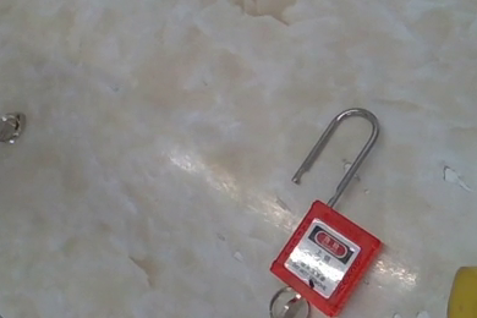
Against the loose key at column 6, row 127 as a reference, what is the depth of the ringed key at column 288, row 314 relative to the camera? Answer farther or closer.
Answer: closer
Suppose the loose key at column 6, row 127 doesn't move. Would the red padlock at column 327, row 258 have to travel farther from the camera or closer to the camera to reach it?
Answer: farther
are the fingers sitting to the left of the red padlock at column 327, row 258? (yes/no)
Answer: Yes.
